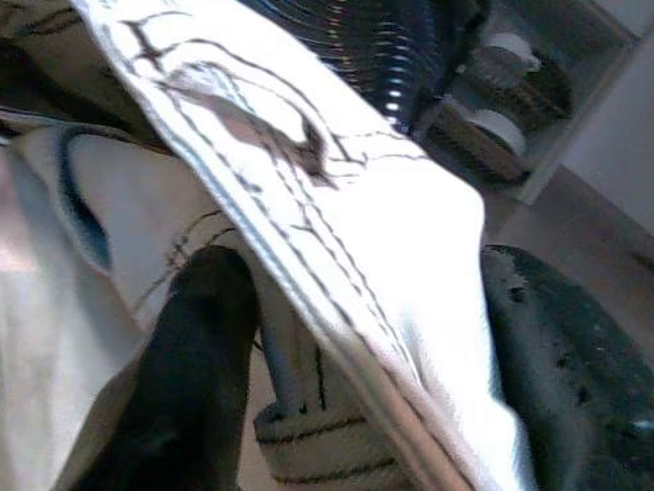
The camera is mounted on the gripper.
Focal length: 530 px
Input: Point (181, 238) or point (534, 473), farther from camera?
1. point (181, 238) 2. point (534, 473)
Output: 1
Input: Does the camera see point (427, 178) from a shorter distance than point (185, 121)?
1. No 2. Yes
Output: 1
Input: Distance of point (348, 287) from the lens?
1. 3 centimeters 2. 7 centimeters
Output: 2
Input: Has point (317, 204) got more than 3.8 centimeters of space between it and the camera?
1. Yes 2. No
Output: 1
Input: How far is point (444, 195) to point (181, 238)?
1. 5 centimeters 2. 25 centimeters 3. 12 centimeters
Output: 1
Input: What's the range from the camera to point (444, 195)?
1. 3 centimeters 2. 6 centimeters 3. 18 centimeters 4. 10 centimeters
Output: 4
